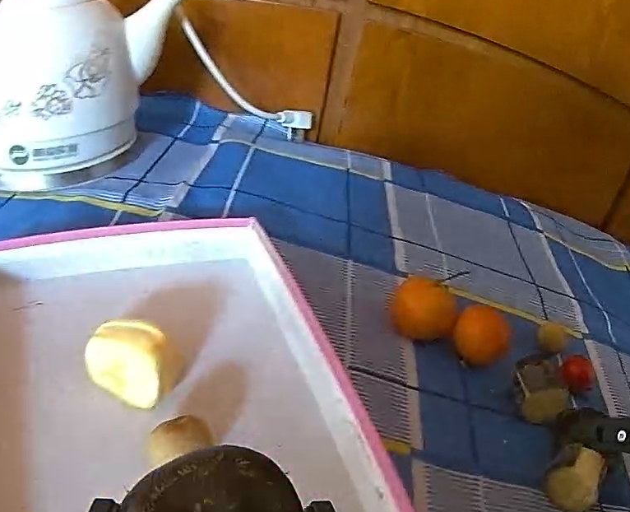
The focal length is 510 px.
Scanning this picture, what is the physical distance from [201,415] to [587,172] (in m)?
0.566

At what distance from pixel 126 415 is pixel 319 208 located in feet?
0.821

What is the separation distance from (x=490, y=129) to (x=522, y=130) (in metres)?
0.040

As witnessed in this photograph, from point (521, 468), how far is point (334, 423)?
0.119 m

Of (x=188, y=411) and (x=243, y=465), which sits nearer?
(x=243, y=465)

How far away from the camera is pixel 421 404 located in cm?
27.1

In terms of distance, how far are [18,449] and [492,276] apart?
1.209 ft

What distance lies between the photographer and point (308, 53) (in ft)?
1.708

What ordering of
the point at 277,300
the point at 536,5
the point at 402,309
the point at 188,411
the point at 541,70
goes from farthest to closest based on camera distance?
the point at 541,70 > the point at 536,5 > the point at 402,309 > the point at 277,300 > the point at 188,411

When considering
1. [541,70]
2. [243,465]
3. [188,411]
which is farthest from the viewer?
[541,70]

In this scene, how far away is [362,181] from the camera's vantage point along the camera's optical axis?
487 millimetres

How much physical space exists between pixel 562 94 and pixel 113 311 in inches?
20.94

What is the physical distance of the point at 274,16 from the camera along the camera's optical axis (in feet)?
1.634

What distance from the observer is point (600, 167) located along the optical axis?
566mm

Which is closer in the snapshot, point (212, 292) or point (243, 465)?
point (243, 465)

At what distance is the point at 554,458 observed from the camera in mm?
264

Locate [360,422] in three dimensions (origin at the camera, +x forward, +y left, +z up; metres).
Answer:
(0.210, -0.021, -0.071)

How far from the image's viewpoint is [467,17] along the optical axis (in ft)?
1.597

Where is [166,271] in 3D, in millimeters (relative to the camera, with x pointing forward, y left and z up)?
(303, 91, -8)

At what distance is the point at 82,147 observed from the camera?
37.1 centimetres

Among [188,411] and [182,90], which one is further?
[182,90]

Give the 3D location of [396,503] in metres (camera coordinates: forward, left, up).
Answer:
(0.183, -0.036, -0.095)

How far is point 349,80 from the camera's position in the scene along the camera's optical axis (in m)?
0.539
